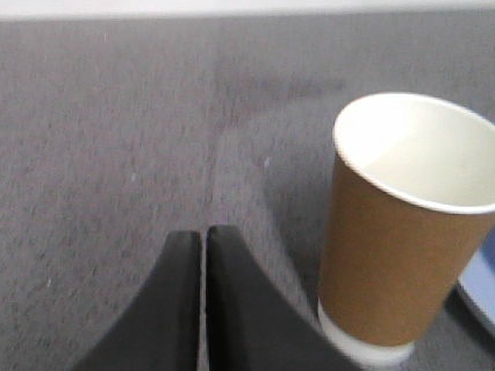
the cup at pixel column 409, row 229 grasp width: 3 inches
